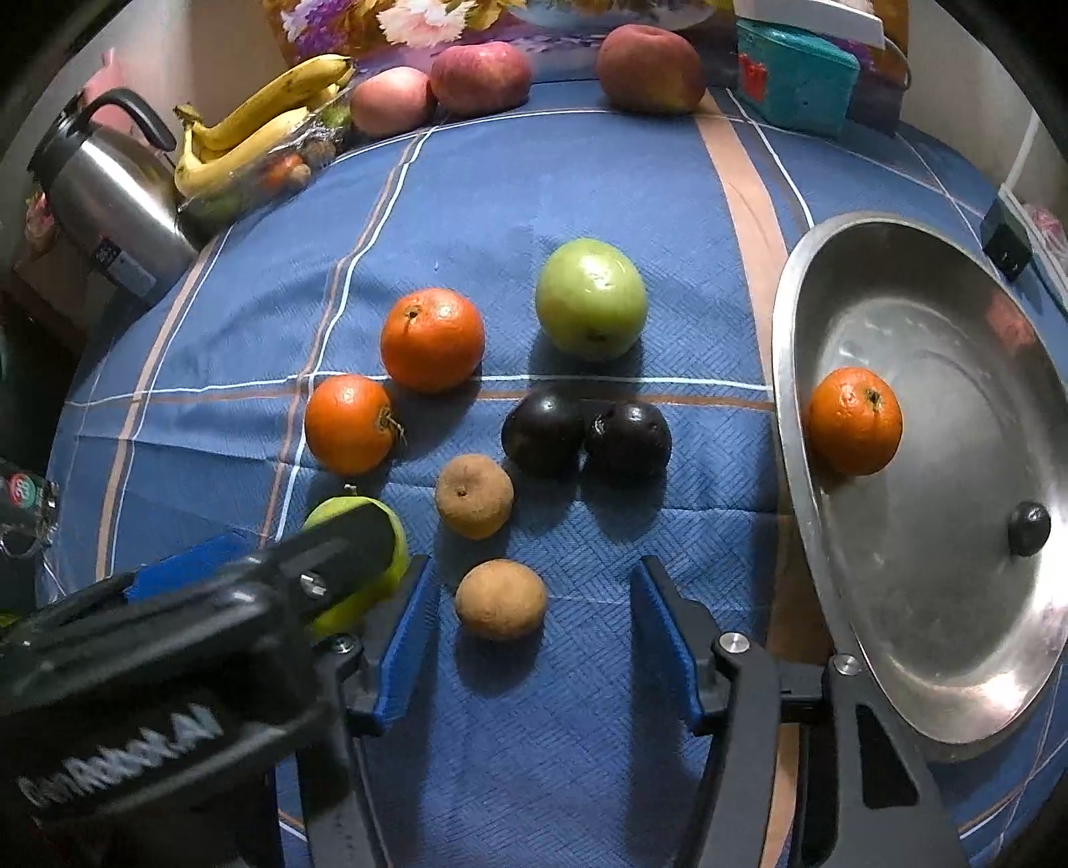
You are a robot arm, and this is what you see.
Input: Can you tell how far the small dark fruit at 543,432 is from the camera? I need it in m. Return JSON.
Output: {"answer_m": 0.121}
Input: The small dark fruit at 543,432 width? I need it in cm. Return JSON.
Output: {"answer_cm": 2.5}
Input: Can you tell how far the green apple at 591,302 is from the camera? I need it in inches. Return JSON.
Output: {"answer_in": 4.6}
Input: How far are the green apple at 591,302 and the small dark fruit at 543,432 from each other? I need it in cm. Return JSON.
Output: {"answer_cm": 4.2}
